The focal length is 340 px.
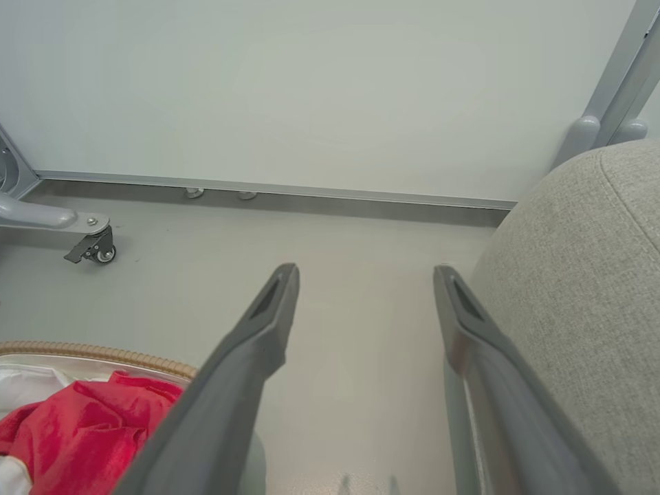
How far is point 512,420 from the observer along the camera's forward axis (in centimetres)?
5.9

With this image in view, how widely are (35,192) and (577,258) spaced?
99.8cm

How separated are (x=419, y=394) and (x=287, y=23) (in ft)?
1.66

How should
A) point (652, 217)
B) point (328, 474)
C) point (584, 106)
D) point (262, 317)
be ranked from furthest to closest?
point (584, 106) > point (328, 474) > point (652, 217) > point (262, 317)

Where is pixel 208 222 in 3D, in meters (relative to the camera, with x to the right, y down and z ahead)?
(-0.236, -0.049, 0.675)

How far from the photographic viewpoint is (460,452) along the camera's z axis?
14.95 inches

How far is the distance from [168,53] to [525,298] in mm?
535

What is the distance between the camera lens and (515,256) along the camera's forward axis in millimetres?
248

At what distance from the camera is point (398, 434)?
39.8 cm

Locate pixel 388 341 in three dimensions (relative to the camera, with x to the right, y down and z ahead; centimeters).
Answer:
(8.5, 13.6, 48.2)

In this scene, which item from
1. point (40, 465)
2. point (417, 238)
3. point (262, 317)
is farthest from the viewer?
point (417, 238)

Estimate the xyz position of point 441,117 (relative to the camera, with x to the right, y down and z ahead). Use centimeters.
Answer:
(16.3, -19.0, 48.2)

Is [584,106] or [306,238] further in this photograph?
[306,238]

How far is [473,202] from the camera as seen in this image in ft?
1.90

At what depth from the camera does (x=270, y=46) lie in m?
0.45

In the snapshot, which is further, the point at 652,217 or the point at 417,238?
the point at 417,238

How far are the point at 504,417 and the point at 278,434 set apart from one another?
0.41 m

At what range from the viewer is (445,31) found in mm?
404

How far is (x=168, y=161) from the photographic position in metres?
0.61

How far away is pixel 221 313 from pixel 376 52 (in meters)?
0.43

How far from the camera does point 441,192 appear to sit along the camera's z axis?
575 mm

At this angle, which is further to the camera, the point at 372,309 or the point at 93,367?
the point at 372,309

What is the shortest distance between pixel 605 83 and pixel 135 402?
65.1cm
